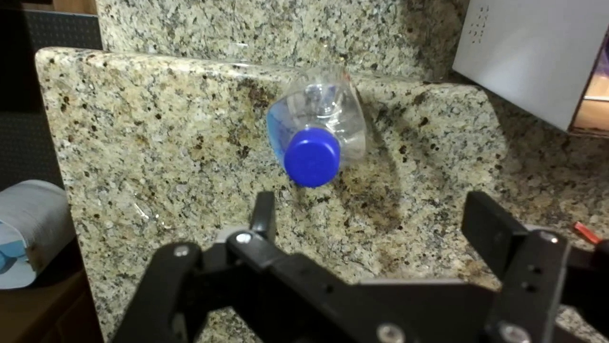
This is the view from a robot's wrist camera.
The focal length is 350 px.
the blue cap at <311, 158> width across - 2.9 centimetres
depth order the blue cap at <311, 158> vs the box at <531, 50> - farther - the box
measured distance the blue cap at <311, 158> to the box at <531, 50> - 19.3 centimetres
